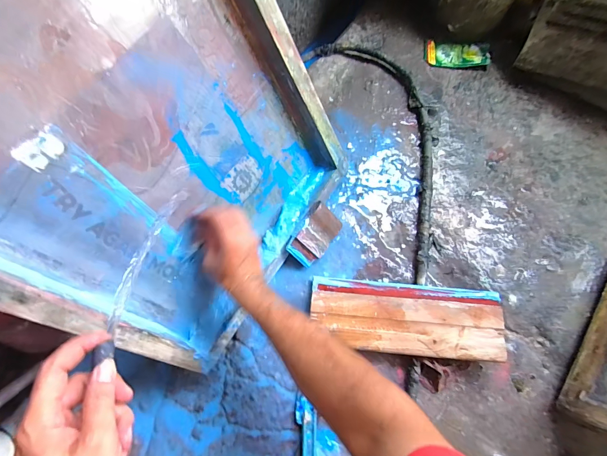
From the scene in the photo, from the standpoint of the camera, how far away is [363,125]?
0.721m

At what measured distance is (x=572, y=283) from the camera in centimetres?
63.1

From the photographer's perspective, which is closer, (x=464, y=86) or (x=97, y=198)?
(x=97, y=198)

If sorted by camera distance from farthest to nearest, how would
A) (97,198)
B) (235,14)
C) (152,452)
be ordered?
(152,452) > (235,14) > (97,198)

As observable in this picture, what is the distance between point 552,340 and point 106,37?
2.693 feet

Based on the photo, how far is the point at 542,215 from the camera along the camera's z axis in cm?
66.8

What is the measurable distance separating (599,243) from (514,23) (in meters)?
0.545

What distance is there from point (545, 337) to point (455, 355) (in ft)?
0.689

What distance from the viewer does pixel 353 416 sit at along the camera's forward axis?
32.1cm

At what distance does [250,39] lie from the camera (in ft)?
1.447

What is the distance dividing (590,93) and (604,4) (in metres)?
0.203

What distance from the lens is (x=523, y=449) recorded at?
545 millimetres

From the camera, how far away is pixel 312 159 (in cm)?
61.6

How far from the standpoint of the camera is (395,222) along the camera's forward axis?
0.642 meters

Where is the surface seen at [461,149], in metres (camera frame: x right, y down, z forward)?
(0.347, -0.172, 0.704)

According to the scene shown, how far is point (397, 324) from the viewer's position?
1.811 feet

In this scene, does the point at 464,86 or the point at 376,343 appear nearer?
the point at 376,343

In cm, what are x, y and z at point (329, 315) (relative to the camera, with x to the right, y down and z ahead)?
(4.7, 15.4, 56.2)

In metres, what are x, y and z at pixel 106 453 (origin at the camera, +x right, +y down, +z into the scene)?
(-0.142, 0.162, 0.231)

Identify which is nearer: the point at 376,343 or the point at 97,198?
the point at 97,198

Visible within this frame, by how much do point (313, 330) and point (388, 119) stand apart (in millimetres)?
535

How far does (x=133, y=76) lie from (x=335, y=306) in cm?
43.8

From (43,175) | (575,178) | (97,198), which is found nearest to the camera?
(43,175)
